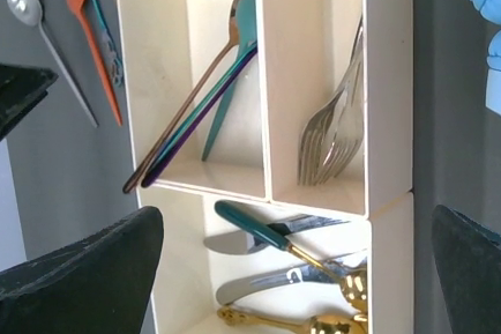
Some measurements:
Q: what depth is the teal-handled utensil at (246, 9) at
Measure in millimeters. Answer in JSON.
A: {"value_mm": 348}
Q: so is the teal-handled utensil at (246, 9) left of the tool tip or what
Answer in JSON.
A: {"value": true}
